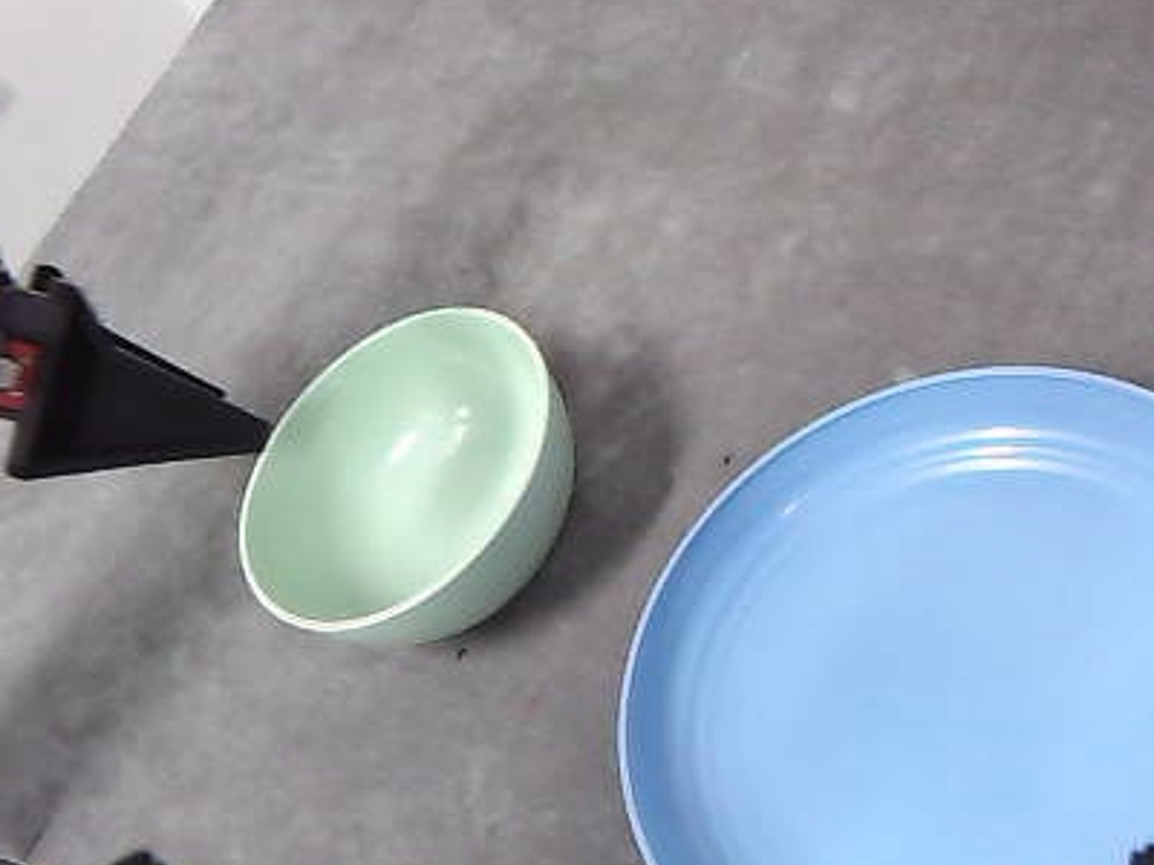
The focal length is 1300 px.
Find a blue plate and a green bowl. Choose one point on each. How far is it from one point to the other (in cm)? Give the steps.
Blue plate: at (985, 696), depth ≈ 37.1 cm
Green bowl: at (411, 468), depth ≈ 53.7 cm
Gap in the image plane ≈ 20.9 cm
Depth gap = 53.7 - 37.1 = 16.6 cm
Distance = sqrt(gap in the image plane^2 + depth gap^2) = sqrt(20.9^2 + 16.6^2) = 26.7 cm
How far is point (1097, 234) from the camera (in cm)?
43.4
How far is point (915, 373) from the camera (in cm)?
44.3
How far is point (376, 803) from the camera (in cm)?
46.5
